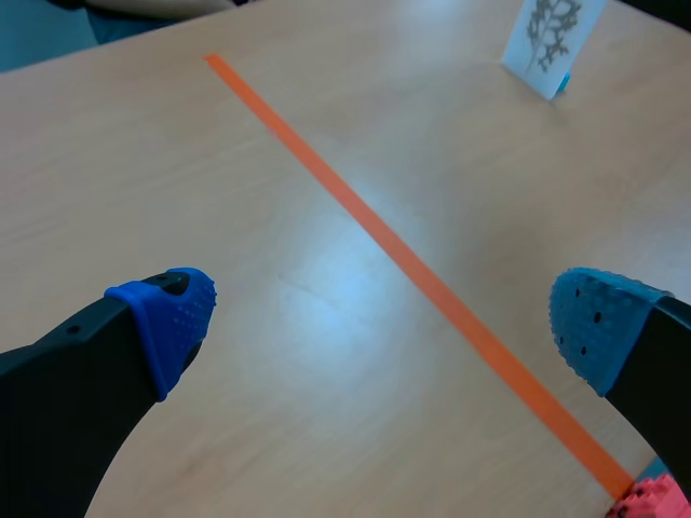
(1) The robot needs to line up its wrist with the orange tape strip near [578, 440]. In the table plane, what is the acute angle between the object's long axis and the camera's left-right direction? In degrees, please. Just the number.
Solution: 54
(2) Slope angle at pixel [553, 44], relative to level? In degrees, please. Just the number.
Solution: 88
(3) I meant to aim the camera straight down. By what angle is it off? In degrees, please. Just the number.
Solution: 35
